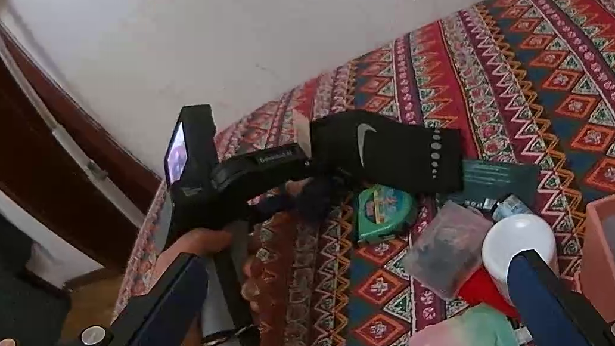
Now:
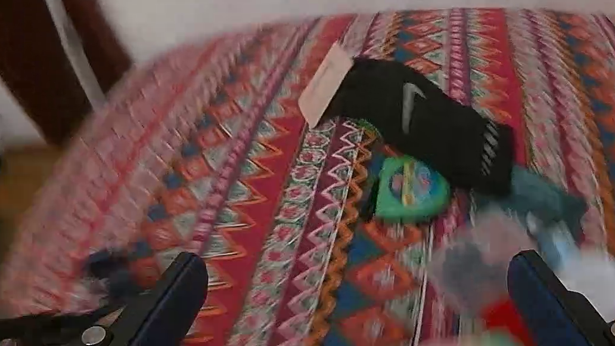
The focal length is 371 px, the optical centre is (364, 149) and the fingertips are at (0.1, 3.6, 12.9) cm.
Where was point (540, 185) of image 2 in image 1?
[489, 169]
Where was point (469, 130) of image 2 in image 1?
[416, 145]
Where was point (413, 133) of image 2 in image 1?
[371, 165]
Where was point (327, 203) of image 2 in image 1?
[327, 243]
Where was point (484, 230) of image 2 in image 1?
[447, 224]
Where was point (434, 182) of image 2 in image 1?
[398, 198]
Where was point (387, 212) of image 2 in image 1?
[368, 235]
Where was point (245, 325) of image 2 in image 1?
out of view
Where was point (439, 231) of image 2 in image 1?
[415, 236]
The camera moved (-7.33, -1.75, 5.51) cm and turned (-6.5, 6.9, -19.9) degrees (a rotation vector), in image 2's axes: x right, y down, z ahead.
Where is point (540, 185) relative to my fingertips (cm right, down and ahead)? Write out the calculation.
Match in image 1: (489, 169)
Lens distortion: too large to triangulate
Depth ≈ 27.0 cm
Right of the camera ≈ 13.9 cm
Down from the camera ≈ 2.9 cm
From the fingertips = (right, down, depth) - fingertips = (13.9, 2.9, 27.0) - (0.1, 3.6, 12.9) = (13.8, -0.7, 14.1) cm
Would the fingertips close on that exact spot? no
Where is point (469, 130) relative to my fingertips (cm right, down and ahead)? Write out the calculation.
Match in image 1: (416, 145)
Lens distortion: small
Without the rotation = (416, 145) rotated by (6.5, -6.9, 19.9) degrees = (377, 114)
Disparity in x = 377 - 469 = -92 px
Pixels from centre = 377 - 364 = 13 px
Depth = (focal length * move right - pixels from centre * move ahead) / disparity = (371 * (-7.33) - 13 * 5.51) / (-92) = (-2719.43 - 71.63) / (-92) = -2791.06 / (-92) = 30.3 cm
Right of the camera ≈ 8.8 cm
Down from the camera ≈ -1.6 cm
From the fingertips = (right, down, depth) - fingertips = (8.8, -1.6, 30.3) - (0.1, 3.6, 12.9) = (8.7, -5.2, 17.4) cm
Would the fingertips close on that exact spot? no
